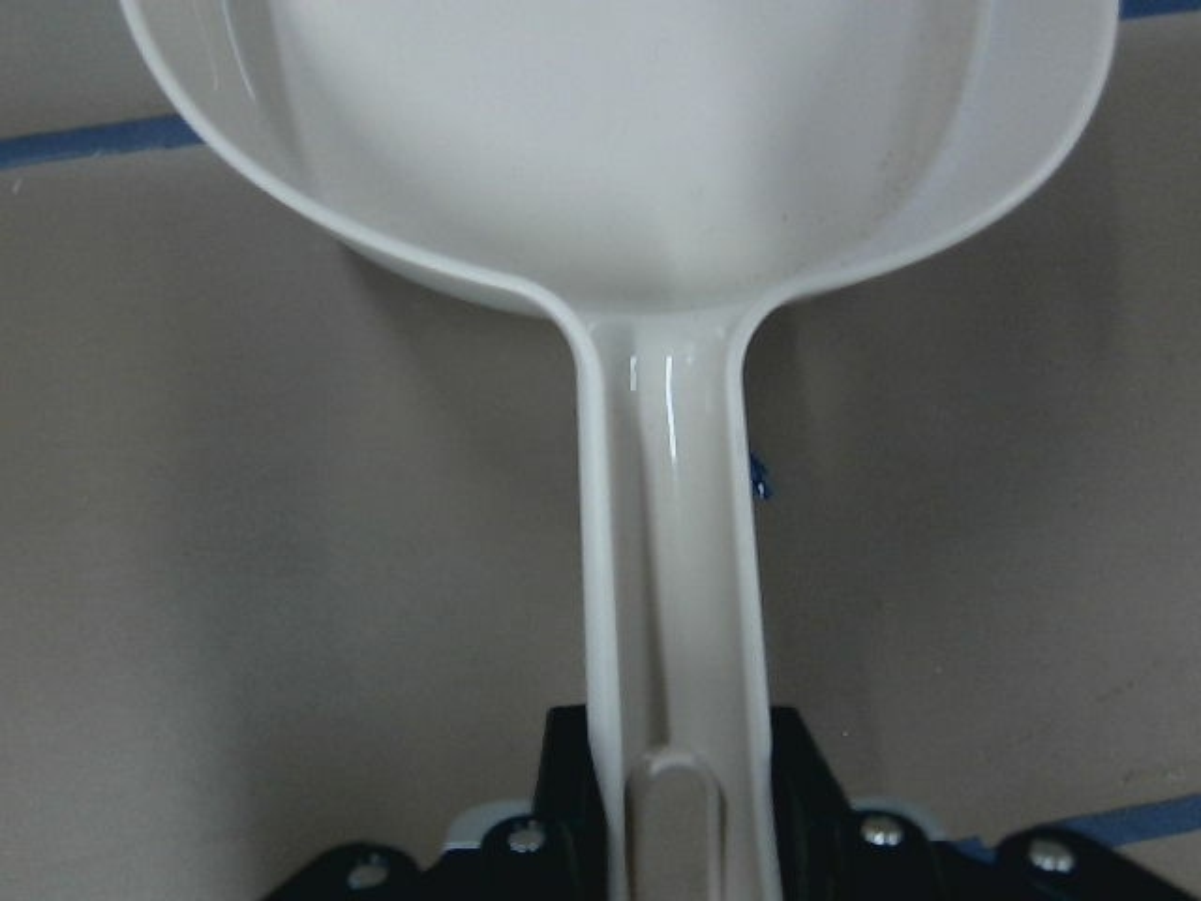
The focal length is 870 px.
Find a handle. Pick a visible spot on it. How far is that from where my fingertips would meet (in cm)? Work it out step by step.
Where the fingertips would meet: pixel (673, 766), depth ≈ 16.0 cm
Handle: pixel (678, 674), depth ≈ 15.1 cm
Forward = object depth − fingertip depth = 15.1 − 16.0 = -0.9 cm
Right of the fingertips ≈ 0.0 cm
Down from the fingertips ≈ -1.9 cm
Total distance = √(forward² + right² + down²) = √((-0.9)² + 0.0² + (-1.9)²) = 2.1 cm
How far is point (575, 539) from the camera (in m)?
0.241
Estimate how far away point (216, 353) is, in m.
0.242
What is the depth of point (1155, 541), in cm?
24.8
